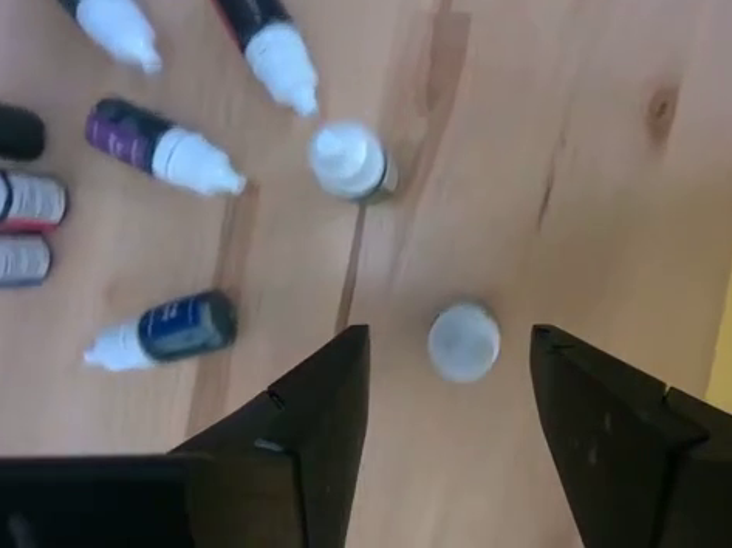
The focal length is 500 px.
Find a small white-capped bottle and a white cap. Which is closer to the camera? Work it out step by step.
Small white-capped bottle: pixel (265, 31), depth: about 14.2 cm
White cap: pixel (465, 336), depth: about 11.9 cm
Depths: 11.9 < 14.2
Answer: white cap
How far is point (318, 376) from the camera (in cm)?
7.9
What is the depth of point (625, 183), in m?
0.150
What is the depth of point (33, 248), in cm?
16.4
